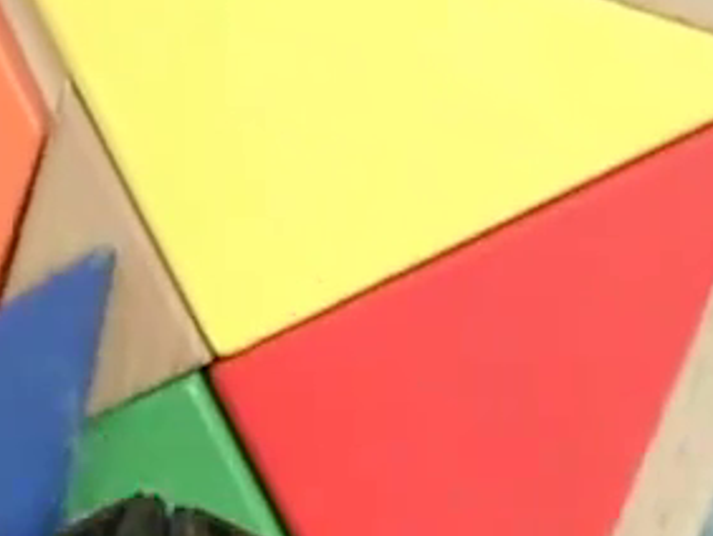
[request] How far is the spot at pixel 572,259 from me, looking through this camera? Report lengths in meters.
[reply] 0.125 m, roughly.
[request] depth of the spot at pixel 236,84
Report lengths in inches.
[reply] Roughly 4.8 in.
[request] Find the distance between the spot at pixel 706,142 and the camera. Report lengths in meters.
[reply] The camera is 0.124 m from the spot at pixel 706,142.
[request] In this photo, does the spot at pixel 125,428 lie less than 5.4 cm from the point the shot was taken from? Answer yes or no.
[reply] No.
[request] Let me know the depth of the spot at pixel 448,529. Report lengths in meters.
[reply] It's roughly 0.129 m from the lens.
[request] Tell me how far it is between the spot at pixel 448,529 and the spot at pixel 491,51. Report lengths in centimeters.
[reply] They're about 5.3 cm apart.
